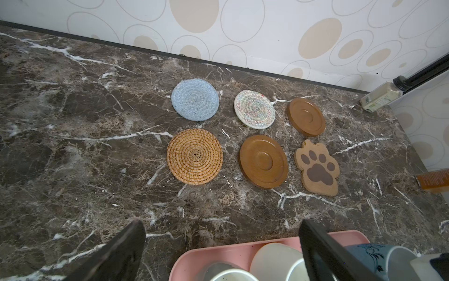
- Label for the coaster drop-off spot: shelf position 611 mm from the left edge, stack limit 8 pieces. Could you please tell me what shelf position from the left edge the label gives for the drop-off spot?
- The label gives a shelf position of 611 mm from the left edge.
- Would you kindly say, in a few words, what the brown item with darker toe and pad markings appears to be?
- A paw-shaped coaster
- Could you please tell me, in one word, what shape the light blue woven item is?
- Round
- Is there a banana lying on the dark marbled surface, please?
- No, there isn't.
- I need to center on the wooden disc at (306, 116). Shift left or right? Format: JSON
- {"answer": "right"}
